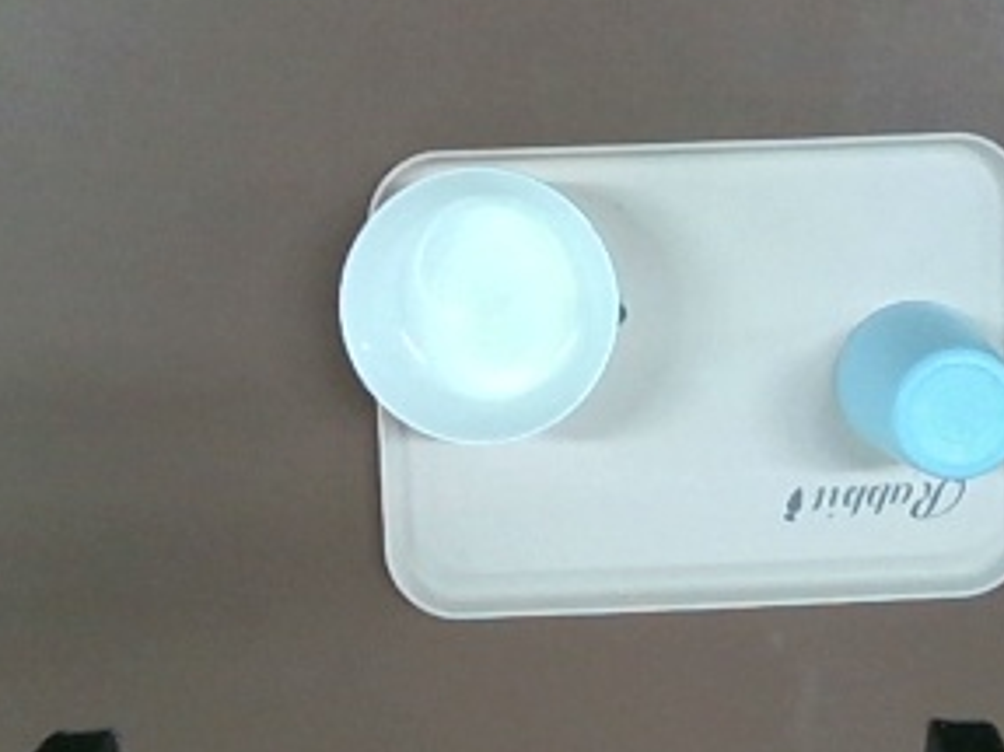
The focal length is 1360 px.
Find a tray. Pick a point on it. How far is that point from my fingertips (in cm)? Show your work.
Where the fingertips would meet: pixel (531, 751), depth ≈ 16.4 cm
Tray: pixel (711, 484), depth ≈ 64.2 cm
Ahead = object depth - fingertip depth = 64.2 - 16.4 = 47.8 cm
Right of the fingertips ≈ 5.6 cm
Down from the fingertips ≈ 5.4 cm
Distance = √(ahead² + right² + down²) = √(47.8² + 5.6² + 5.4²) = 48.4 cm
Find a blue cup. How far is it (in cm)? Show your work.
Position in the image: (928, 389)
Edge pixels: (879, 446), (980, 344)
Apparent size = √((980 - 879)² + (446 - 344)²) = 144 px
Actual size ≈ 5.9 cm
Distance from the camera = focal length × actual size / apparent size = 1360 × 5.9 / 144 = 55.7 cm
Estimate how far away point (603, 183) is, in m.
0.631
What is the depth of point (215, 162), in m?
0.627
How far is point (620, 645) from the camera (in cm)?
64.7
